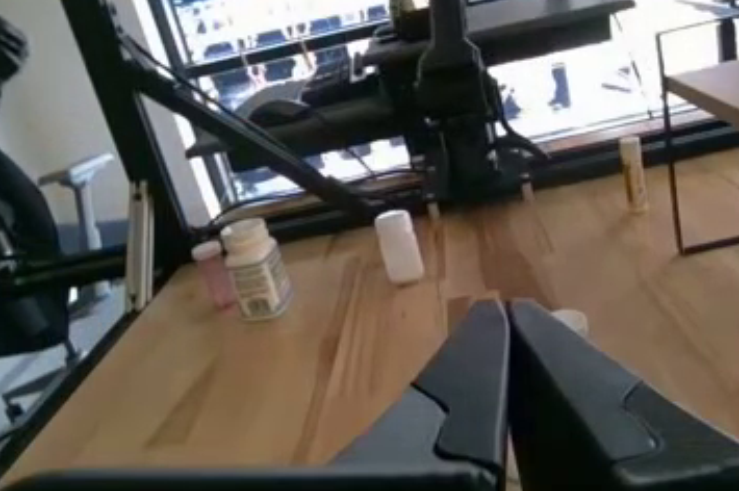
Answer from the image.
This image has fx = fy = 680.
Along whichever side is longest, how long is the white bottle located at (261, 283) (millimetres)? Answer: approx. 88 mm
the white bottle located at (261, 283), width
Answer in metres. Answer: approx. 0.044 m
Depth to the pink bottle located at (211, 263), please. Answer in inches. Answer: approx. 24.8 in
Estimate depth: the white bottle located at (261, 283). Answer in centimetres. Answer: approx. 58.5 cm
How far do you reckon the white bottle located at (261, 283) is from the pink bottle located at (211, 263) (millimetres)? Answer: approx. 76 mm
